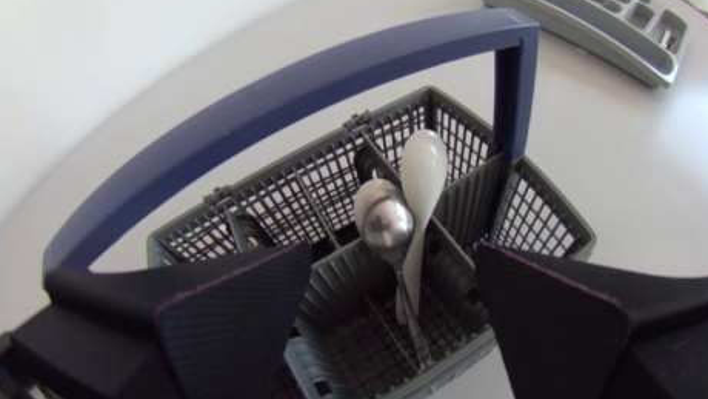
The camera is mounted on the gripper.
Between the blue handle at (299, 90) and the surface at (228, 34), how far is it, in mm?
611 mm
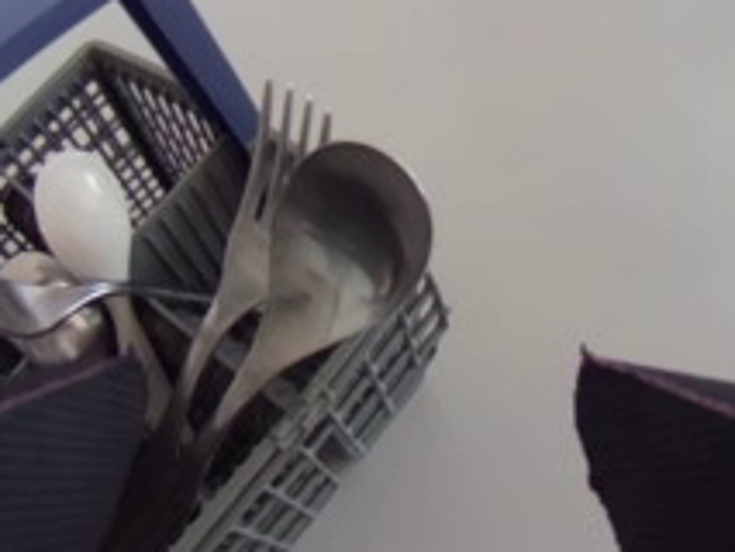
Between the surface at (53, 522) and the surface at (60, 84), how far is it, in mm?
215 mm
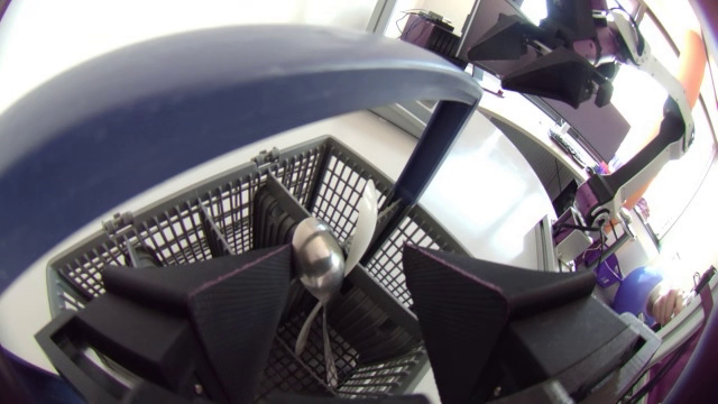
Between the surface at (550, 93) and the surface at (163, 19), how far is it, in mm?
695 mm
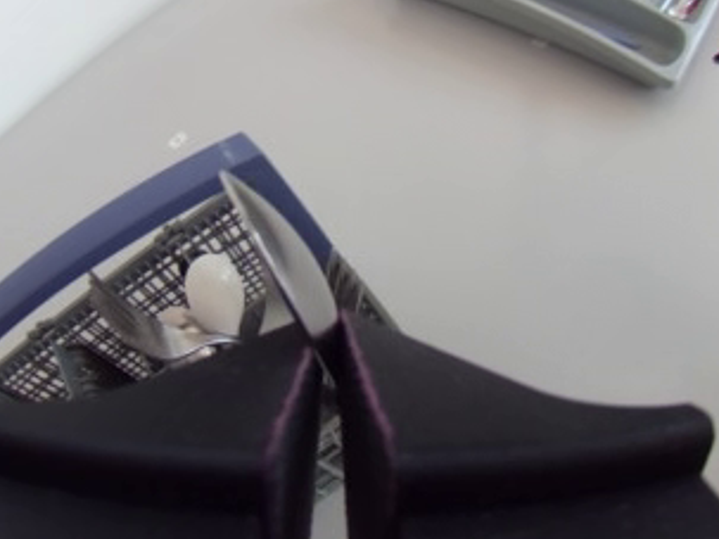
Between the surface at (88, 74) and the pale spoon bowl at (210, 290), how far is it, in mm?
549 mm
